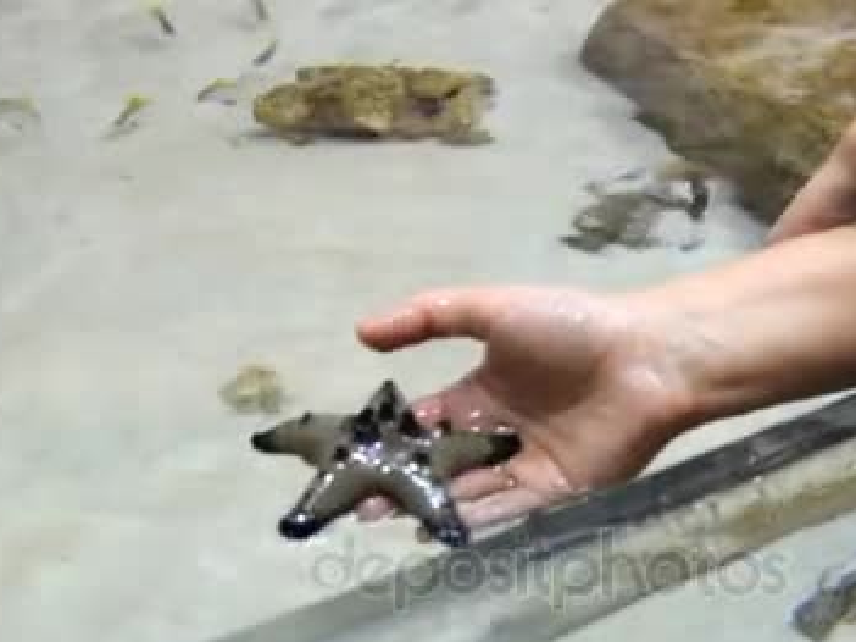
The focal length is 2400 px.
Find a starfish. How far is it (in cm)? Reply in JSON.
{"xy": [381, 465], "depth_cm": 101.1}
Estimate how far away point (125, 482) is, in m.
1.463
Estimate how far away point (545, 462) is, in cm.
100.0
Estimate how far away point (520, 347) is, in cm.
102.3
